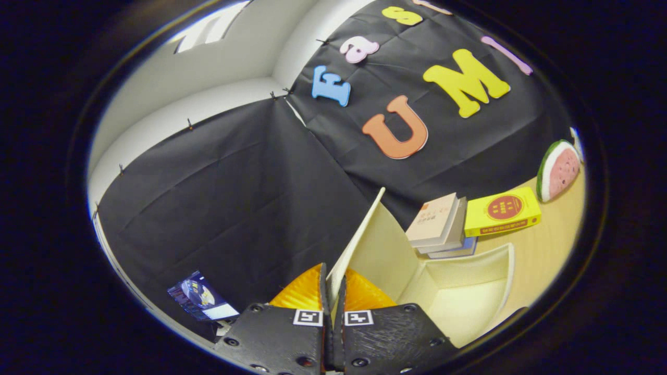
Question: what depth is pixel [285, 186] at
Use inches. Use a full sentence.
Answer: The estimated depth of pixel [285, 186] from the camera is 36.0in.

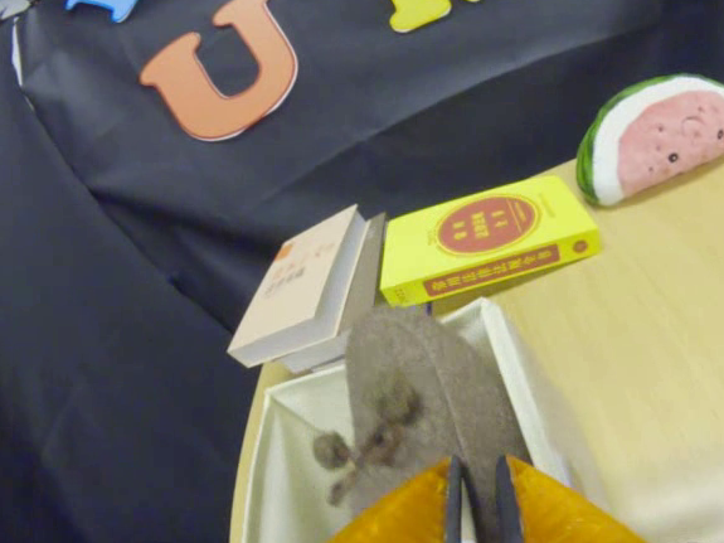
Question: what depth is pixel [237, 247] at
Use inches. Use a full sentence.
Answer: The estimated depth of pixel [237, 247] from the camera is 37.1in.

